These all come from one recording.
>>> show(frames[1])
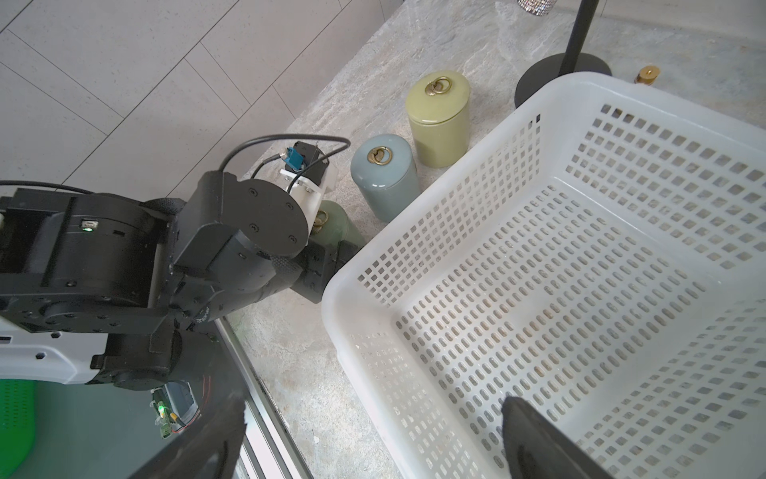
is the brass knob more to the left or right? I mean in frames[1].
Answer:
right
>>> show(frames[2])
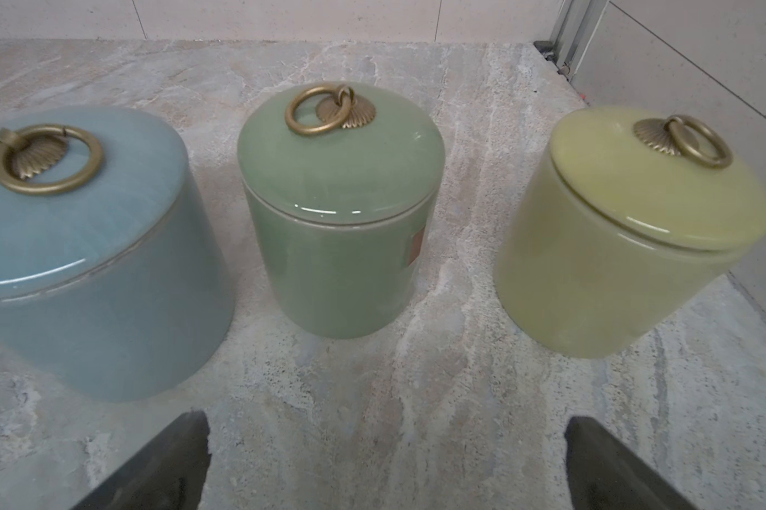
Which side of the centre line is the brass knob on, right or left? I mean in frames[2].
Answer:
left
